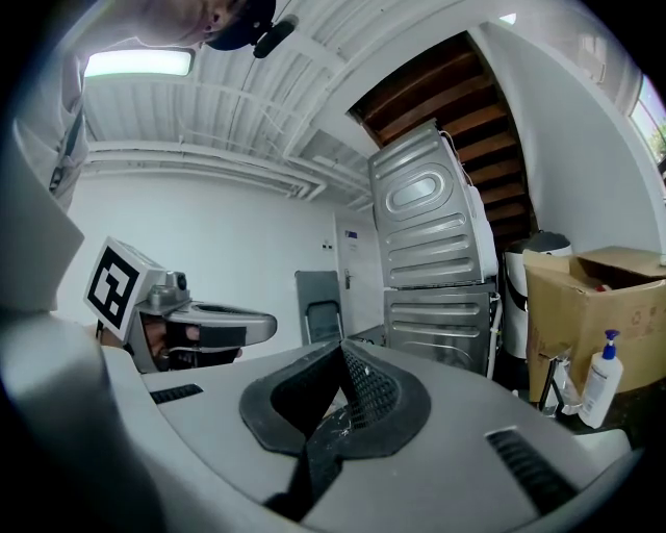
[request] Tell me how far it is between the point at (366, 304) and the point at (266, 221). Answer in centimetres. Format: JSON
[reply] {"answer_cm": 211}
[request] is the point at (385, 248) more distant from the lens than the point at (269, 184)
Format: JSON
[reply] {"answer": false}
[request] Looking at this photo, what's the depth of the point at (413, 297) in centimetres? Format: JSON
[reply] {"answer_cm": 69}
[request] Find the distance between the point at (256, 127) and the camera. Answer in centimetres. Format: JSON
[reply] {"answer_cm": 124}
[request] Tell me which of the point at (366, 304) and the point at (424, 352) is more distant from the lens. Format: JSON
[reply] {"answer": "point at (366, 304)"}
